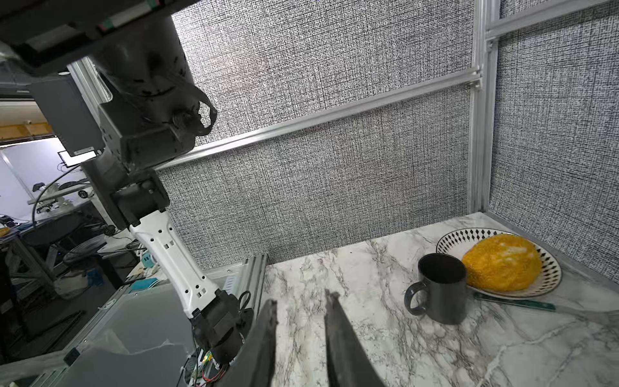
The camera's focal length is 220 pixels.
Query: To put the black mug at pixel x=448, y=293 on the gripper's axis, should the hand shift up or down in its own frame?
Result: down
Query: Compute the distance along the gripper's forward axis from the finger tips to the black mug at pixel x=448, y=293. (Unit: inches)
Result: ~8.3 inches
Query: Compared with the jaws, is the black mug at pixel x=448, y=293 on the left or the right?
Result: right
